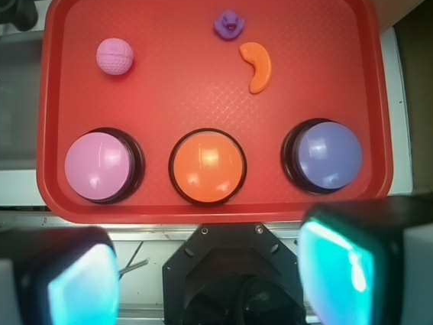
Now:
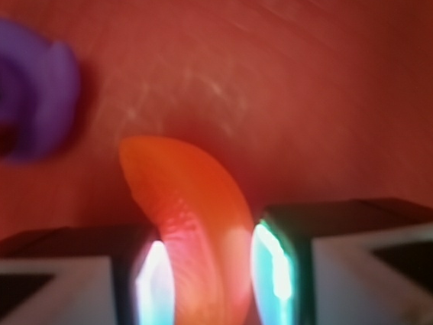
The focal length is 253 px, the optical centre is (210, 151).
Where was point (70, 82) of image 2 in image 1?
[242, 26]
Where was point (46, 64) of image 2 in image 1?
[240, 21]
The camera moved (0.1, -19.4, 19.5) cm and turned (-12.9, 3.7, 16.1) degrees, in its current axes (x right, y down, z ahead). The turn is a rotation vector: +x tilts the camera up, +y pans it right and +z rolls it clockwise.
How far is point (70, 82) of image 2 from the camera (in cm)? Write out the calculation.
In image 1: (242, 26)
Lens distortion: too large to triangulate
Depth by eye ≈ 5.7 cm
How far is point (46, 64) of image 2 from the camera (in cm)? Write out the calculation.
In image 1: (240, 21)
Lens distortion: too large to triangulate
Depth by eye ≈ 5.3 cm
